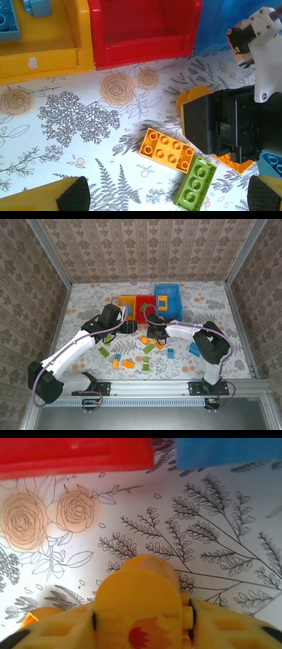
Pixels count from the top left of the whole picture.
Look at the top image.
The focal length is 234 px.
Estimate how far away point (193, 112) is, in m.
0.232
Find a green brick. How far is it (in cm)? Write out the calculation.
Pixel: (195, 182)
Opposite edges: (184, 209), (207, 160)
Apparent size = sqrt((207 - 184)^2 + (209 - 160)^2) = 54 px
Real size: about 6.4 cm
Depth = focal length * real size / apparent size = 234 * 6.4 / 54 = 27.7 cm
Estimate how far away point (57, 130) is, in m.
0.247
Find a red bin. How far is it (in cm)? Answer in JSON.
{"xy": [145, 29], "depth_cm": 30.5}
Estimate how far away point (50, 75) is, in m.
0.227
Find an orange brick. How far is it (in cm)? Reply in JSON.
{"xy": [167, 149], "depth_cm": 26.8}
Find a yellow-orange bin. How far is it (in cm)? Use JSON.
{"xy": [31, 60], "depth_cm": 21.1}
